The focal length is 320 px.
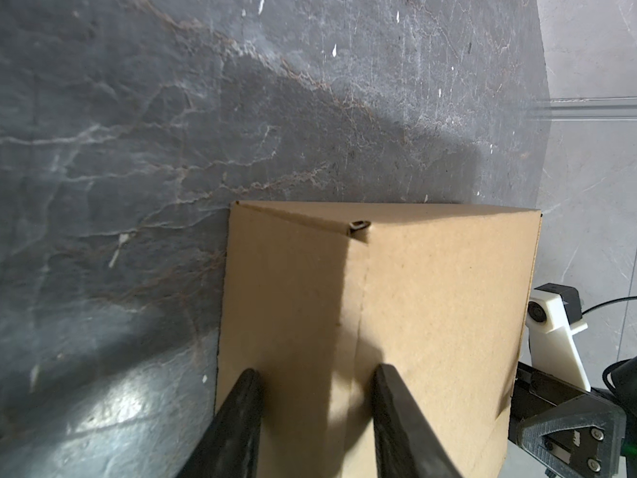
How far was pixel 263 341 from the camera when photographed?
0.094 meters

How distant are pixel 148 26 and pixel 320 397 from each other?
0.309ft

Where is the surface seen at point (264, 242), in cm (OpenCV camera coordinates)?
(-1.6, 0.1, 9.3)

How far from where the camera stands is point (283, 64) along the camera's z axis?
0.355ft

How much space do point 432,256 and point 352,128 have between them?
0.222ft

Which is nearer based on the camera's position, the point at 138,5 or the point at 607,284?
the point at 138,5

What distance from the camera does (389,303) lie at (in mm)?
91

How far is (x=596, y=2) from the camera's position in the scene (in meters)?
0.428

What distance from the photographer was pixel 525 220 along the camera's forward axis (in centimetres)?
21.7

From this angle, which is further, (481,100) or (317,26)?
(481,100)

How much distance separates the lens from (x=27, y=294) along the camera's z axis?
0.071 meters

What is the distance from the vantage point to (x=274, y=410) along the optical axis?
0.300ft

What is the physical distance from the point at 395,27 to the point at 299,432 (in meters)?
0.167

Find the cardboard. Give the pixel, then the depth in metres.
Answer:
(431, 305), 0.115 metres

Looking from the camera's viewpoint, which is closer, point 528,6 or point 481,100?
point 481,100

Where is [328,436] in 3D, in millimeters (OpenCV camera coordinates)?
(2, 43, 81)

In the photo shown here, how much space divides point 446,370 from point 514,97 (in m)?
0.347

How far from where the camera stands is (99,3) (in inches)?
2.66
